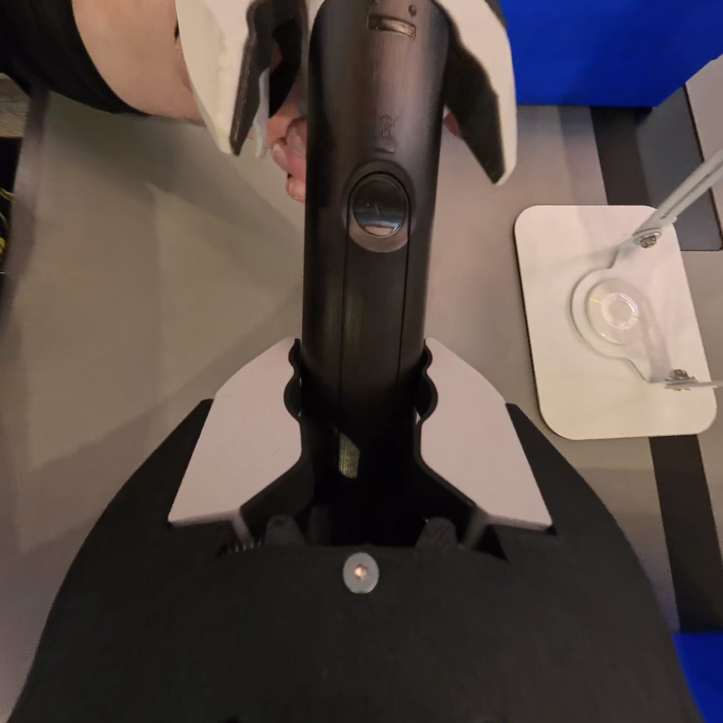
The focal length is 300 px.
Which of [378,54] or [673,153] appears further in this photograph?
[673,153]

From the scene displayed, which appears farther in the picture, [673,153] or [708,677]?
[673,153]

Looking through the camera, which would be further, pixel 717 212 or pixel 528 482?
pixel 717 212

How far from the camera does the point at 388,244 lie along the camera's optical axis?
94mm

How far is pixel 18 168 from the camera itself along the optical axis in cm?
28.1

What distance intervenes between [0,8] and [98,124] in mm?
88

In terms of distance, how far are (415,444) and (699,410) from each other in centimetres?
35.7

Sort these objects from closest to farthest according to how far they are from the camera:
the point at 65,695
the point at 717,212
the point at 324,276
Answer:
1. the point at 65,695
2. the point at 324,276
3. the point at 717,212

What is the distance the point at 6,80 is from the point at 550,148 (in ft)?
6.364

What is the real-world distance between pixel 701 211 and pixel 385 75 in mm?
430

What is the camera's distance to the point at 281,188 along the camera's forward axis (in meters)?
0.288

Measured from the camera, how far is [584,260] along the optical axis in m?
0.297

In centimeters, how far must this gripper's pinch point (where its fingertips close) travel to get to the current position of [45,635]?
12.0

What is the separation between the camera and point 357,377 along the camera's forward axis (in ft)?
0.336

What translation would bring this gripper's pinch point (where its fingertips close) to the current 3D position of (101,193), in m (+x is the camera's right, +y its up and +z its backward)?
(-0.241, 0.147, -0.138)

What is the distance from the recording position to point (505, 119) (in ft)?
0.313

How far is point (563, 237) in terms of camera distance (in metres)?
0.300

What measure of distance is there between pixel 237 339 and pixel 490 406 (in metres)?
0.233

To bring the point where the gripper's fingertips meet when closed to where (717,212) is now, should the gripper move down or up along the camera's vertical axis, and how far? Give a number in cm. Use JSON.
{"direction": "up", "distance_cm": 14.9}

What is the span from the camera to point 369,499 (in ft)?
0.367

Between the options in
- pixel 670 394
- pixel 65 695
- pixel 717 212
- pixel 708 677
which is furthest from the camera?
pixel 717 212

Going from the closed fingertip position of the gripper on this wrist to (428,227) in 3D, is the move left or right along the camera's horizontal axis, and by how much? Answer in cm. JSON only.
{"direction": "right", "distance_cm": 2.2}

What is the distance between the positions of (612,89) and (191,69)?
1.427 ft

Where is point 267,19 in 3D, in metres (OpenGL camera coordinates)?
(-0.026, 0.095, -0.084)

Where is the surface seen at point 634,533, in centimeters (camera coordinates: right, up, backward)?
(23.3, -14.6, -25.9)

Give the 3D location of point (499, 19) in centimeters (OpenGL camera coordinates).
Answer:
(4.9, 12.1, -10.8)

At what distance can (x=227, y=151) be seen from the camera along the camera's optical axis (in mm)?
79
